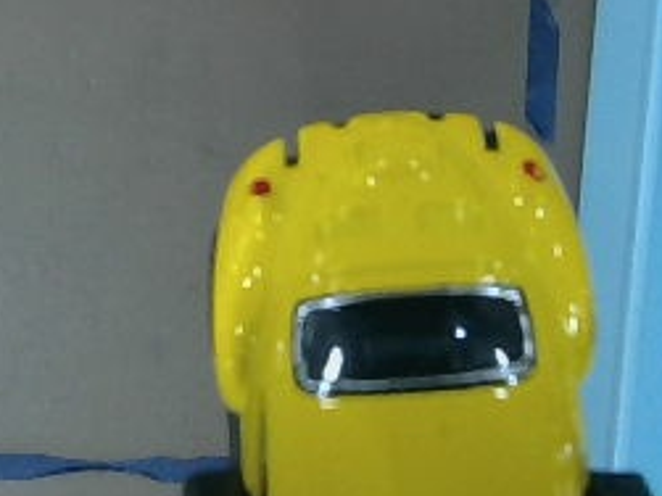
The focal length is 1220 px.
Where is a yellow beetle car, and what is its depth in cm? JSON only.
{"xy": [404, 312], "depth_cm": 13.8}
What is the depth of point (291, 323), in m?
0.14
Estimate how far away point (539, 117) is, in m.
0.40
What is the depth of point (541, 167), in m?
0.16
